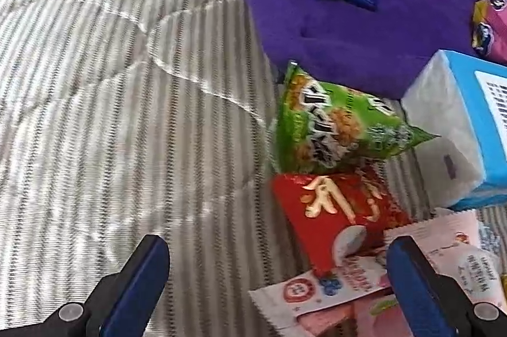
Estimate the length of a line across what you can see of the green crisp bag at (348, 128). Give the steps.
True size ≈ 4.3 cm
Edge pixels: (330, 172), (363, 93)
Apparent size = sqrt((363 - 330)^2 + (172 - 93)^2) = 86 px
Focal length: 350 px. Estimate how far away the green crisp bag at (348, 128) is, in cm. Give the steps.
Distance from the camera = focal length * true size / apparent size = 350 * 4.3 / 86 = 17.5 cm
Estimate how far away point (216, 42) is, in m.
0.226
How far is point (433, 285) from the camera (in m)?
0.081
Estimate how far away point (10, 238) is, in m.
0.133
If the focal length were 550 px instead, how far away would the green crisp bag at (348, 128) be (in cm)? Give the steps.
Distance from the camera = focal length * true size / apparent size = 550 * 4.3 / 86 = 27.5 cm
